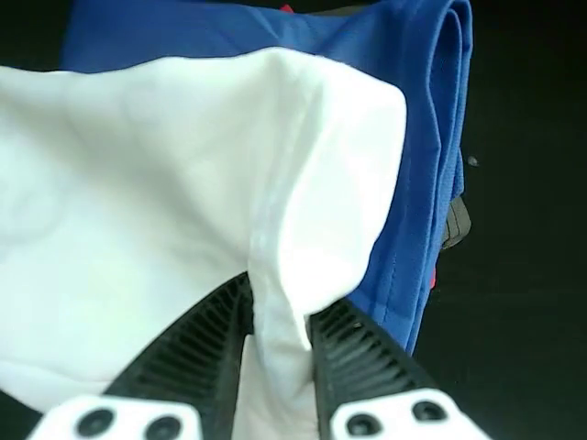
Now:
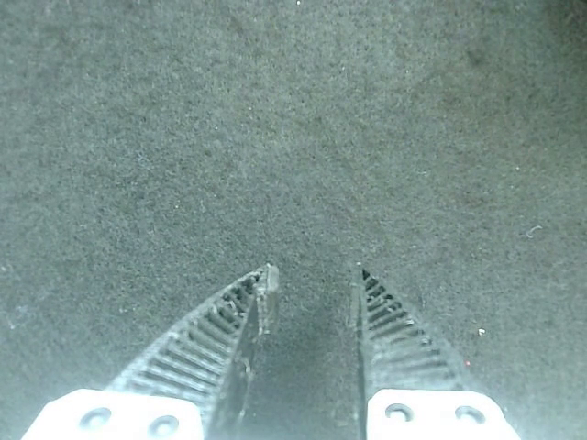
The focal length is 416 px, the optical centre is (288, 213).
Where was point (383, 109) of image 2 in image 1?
out of view
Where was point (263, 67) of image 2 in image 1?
out of view
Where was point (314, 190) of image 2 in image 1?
out of view
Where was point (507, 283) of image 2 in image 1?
out of view
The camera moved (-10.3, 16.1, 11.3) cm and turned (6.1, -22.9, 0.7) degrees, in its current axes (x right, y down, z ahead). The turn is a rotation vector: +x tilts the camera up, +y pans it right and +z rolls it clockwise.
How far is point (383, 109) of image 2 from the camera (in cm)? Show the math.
Same point in image 1: out of view, so can't triangulate
Depth by eye ≈ 14.7 cm
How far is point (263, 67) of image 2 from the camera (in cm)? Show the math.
Same point in image 1: out of view, so can't triangulate
Depth by eye ≈ 15.5 cm
